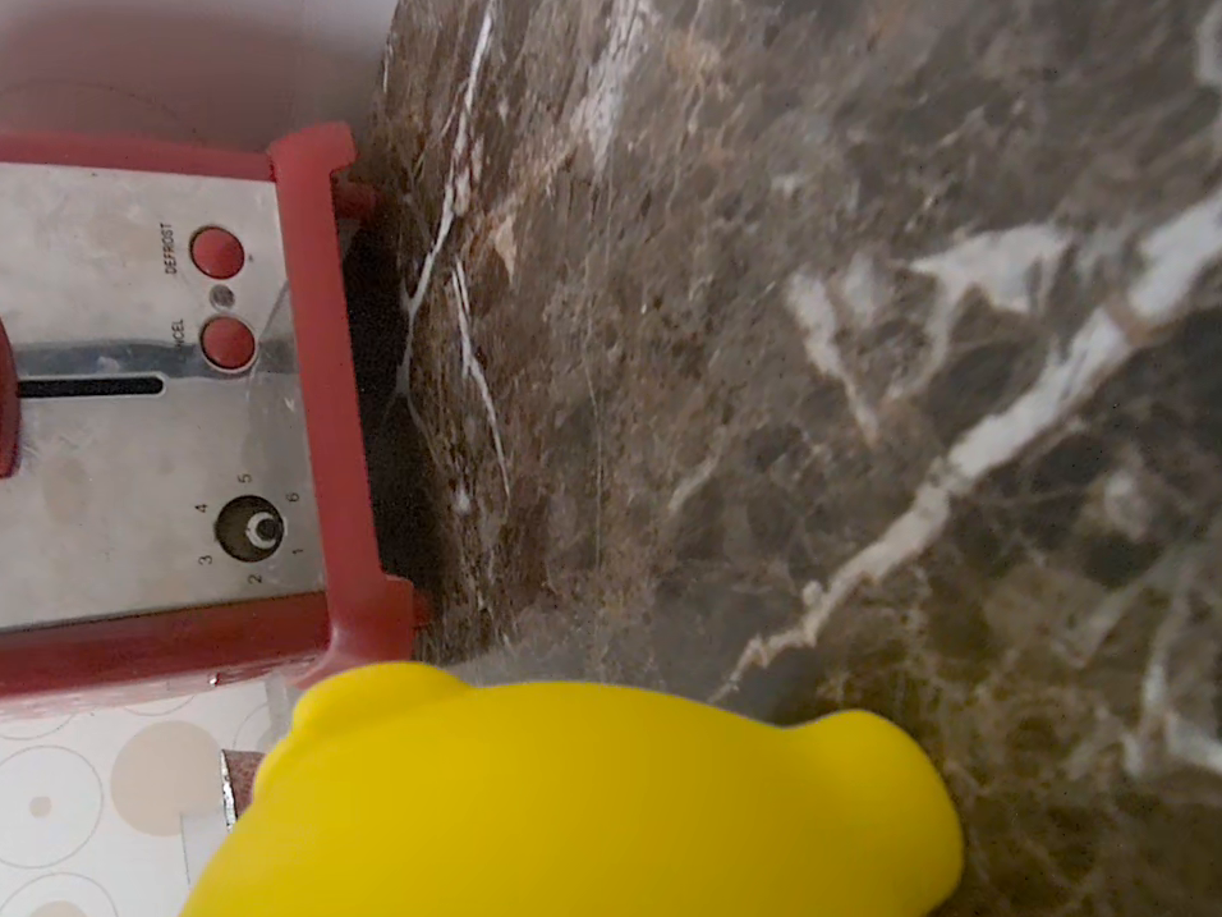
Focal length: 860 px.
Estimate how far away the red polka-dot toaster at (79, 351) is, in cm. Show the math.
Real span ≈ 15.8 cm
Edge pixels: (66, 136), (101, 686)
Apparent span = √((101 − 66)² + (686 − 136)²) = 551 px
Distance = focal length × real span ÷ apparent span = 860 × 15.8 ÷ 551 = 24.7 cm
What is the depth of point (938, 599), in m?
0.11
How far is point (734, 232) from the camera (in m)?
0.14
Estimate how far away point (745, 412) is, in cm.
14.4
